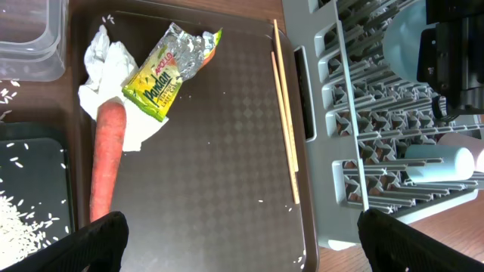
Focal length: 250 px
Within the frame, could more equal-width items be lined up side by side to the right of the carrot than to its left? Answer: yes
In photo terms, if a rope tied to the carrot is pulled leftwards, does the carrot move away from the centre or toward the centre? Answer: away from the centre
